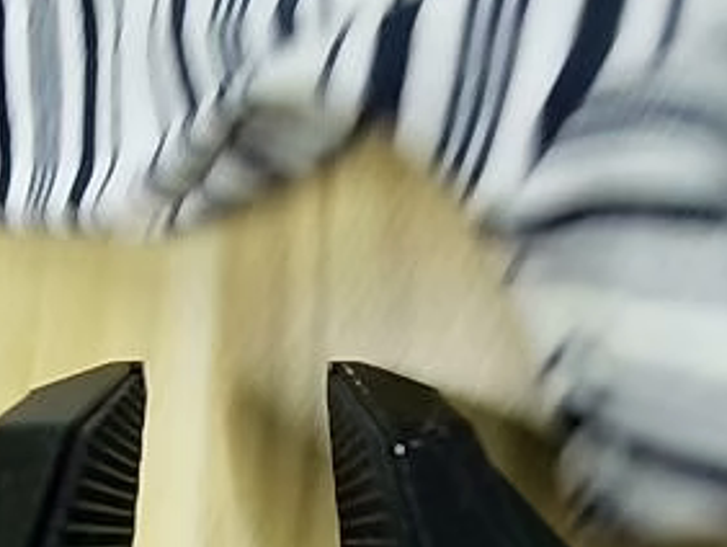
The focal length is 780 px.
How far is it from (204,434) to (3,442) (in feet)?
0.18

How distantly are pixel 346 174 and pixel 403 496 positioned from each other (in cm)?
6.2

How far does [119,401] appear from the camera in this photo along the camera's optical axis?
0.260 ft

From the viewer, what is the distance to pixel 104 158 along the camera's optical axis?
0.435 ft

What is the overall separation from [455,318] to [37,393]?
5.6 centimetres

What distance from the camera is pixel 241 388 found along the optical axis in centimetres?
11.9

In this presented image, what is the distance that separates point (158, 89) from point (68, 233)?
0.03 m

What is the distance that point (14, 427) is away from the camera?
0.07 m

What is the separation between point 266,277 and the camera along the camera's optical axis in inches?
4.74

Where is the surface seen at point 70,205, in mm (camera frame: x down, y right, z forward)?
(-12, -52, 134)

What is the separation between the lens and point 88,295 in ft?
0.43

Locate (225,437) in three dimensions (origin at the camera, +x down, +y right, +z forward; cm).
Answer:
(2.5, -2.1, 11.8)

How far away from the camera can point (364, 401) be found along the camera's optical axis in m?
0.08

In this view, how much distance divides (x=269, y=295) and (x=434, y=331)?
2.7 centimetres

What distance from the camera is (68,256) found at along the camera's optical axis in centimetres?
13.6

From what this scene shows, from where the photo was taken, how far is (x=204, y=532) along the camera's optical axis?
115 millimetres

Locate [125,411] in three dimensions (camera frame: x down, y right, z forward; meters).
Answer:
(0.015, -0.026, 0.081)

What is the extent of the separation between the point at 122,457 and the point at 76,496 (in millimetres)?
16
